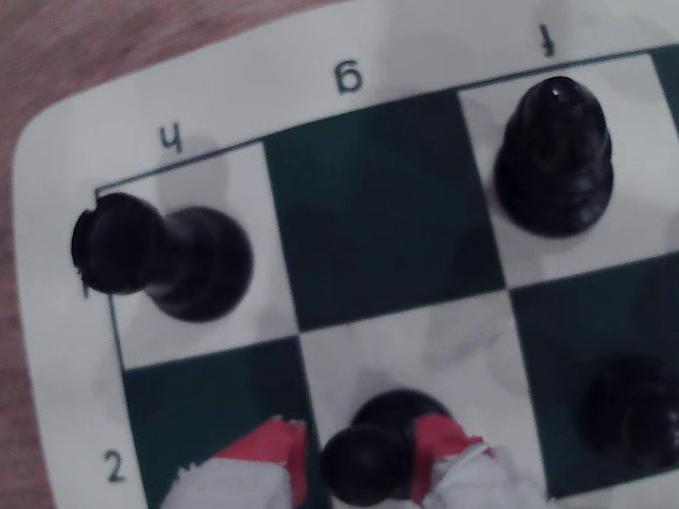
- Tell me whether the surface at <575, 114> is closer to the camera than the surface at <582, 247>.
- yes
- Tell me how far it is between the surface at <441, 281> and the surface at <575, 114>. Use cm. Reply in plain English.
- Around 4.9cm.
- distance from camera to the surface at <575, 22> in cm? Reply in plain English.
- The depth is 12.7cm.
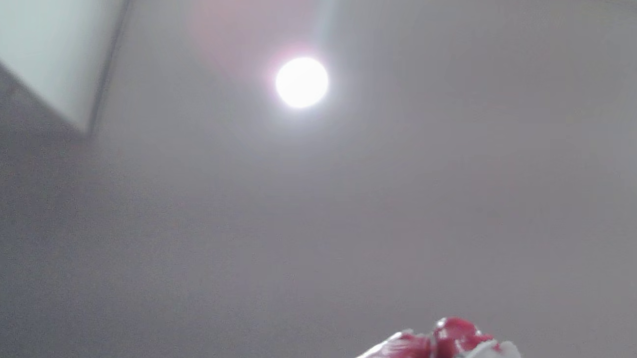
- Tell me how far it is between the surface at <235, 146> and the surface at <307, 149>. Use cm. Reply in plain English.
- Around 8.4cm.
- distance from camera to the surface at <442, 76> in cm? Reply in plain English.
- The depth is 70.8cm.
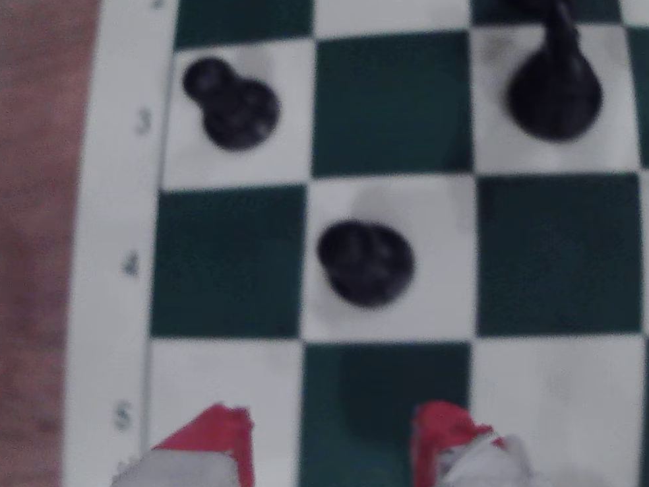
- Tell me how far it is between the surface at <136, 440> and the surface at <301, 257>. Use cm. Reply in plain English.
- Around 5.8cm.
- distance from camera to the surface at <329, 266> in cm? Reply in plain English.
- The depth is 15.7cm.
